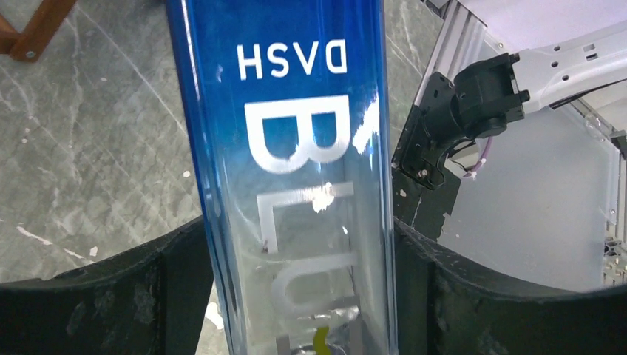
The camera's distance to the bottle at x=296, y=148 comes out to 3.7 inches.
